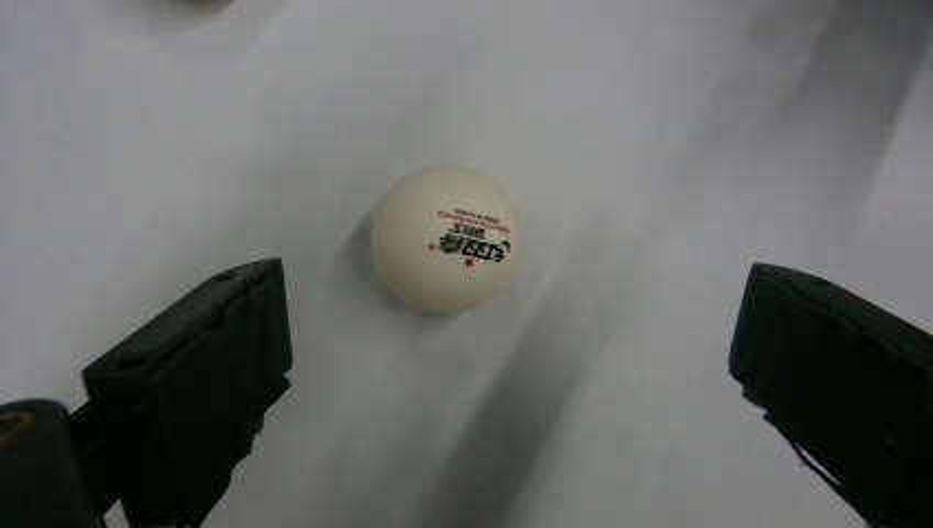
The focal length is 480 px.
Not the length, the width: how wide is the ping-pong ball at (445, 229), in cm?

3.6 cm

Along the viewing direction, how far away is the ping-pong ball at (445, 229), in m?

0.112 m

